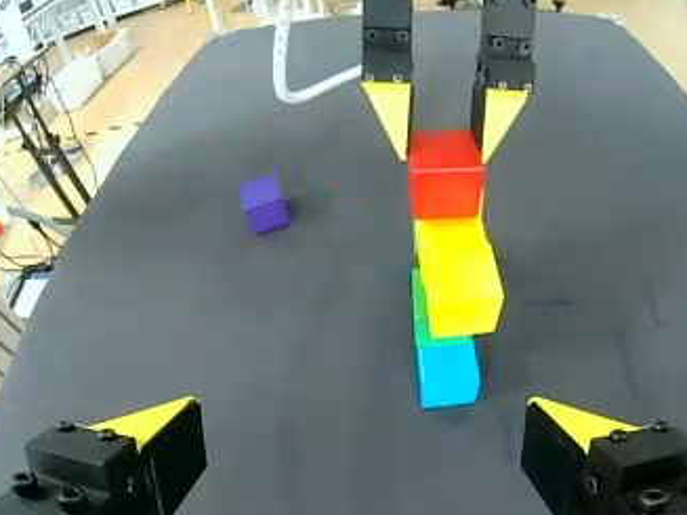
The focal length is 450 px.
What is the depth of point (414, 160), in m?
0.188
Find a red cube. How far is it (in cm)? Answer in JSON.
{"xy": [446, 175], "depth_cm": 18.6}
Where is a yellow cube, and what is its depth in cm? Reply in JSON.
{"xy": [461, 276], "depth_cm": 18.5}
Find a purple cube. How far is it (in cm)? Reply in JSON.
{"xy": [265, 207], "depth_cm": 32.2}
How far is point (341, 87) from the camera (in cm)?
47.6
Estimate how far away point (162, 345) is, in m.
0.277
